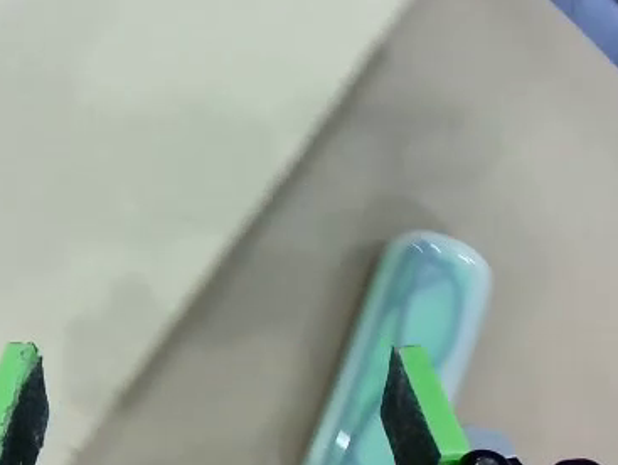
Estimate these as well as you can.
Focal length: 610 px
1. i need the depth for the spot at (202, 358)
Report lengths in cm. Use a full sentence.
Relative to the camera, the spot at (202, 358) sits at a depth of 29.2 cm.
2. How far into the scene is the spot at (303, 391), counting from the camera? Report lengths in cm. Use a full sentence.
From where the picture was taken, the spot at (303, 391) is about 30.8 cm away.
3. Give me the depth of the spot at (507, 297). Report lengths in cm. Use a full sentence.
The spot at (507, 297) has a depth from the camera of 34.8 cm.
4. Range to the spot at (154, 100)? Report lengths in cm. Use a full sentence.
Seen from the camera, the spot at (154, 100) lies at a depth of 19.7 cm.
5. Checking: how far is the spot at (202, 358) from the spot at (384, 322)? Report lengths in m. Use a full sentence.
As the crow flies, the spot at (202, 358) to the spot at (384, 322) is 0.091 m.
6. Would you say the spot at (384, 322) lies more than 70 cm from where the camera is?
No
